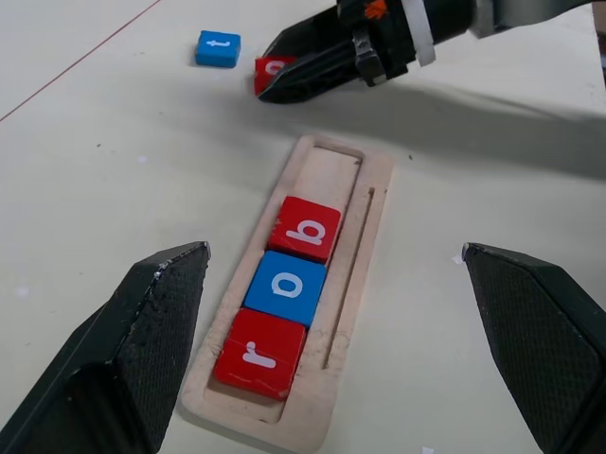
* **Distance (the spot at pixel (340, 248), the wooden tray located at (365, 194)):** 4.0 centimetres
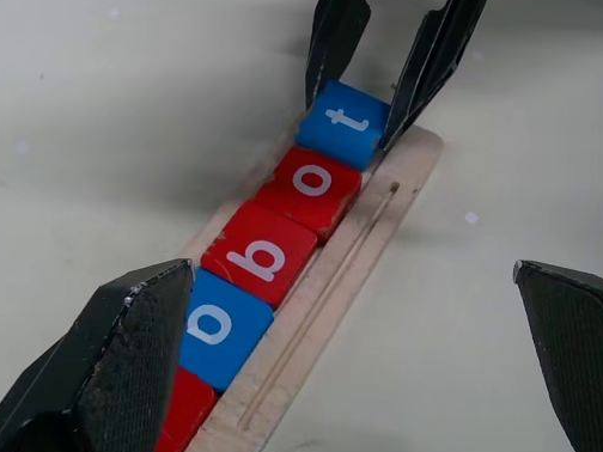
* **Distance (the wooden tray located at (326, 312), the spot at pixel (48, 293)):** 9.9 centimetres
